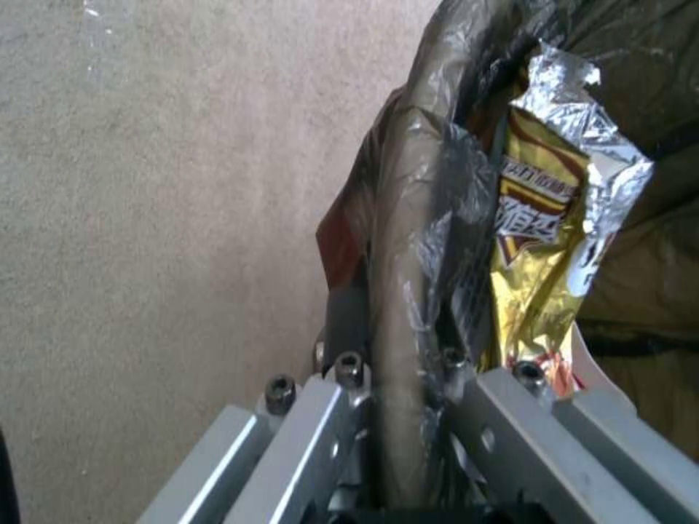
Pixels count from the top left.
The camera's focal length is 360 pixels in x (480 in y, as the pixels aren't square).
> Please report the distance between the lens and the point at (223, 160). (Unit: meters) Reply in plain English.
From the viewpoint of this photo, the point at (223, 160) is 0.358 meters away.
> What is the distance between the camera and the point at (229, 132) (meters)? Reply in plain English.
In camera coordinates, the point at (229, 132) has a depth of 0.367 meters.
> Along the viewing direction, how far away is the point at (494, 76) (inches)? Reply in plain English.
The estimated depth of the point at (494, 76) from the camera is 5.9 inches.
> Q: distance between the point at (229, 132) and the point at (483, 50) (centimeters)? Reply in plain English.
Measured in 3D, the distance from the point at (229, 132) to the point at (483, 50) is 28.8 centimeters.
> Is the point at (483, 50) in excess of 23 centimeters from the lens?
no
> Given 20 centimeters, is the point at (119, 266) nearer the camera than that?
no
